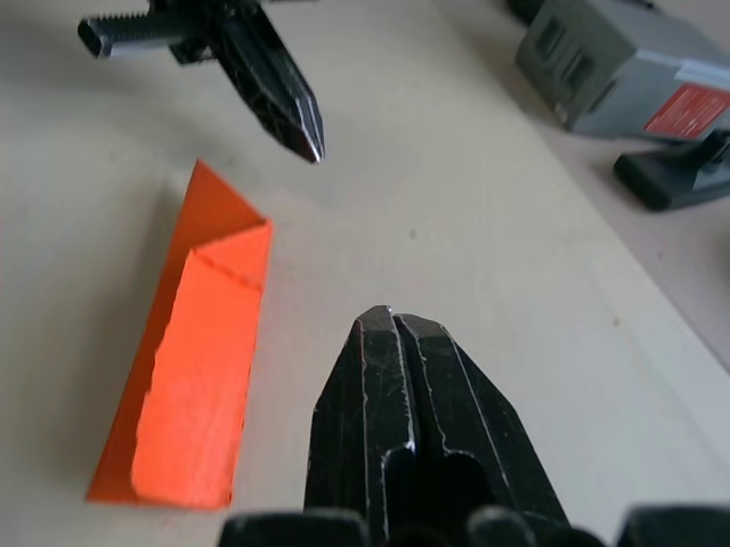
> Estimate depth: the point at <132, 42>.
It's roughly 18.6 centimeters from the lens.
> Is the point at <264, 60> less than 10 centimeters out from the lens? Return a boolean.
false
> how far apart the point at <264, 60> and the point at <132, 42>
I'd say 5.5 centimeters.
> Compute the depth of the point at <329, 260> in camera coordinates.
It's roughly 21.1 centimeters from the lens.
> Estimate depth: the point at <179, 507>.
Around 13.2 centimeters.
> Is the point at <684, 164> more distant from the camera than 30 centimeters? Return a boolean.
true
> Find the depth of the point at <635, 239>.
Approximately 30.2 centimeters.
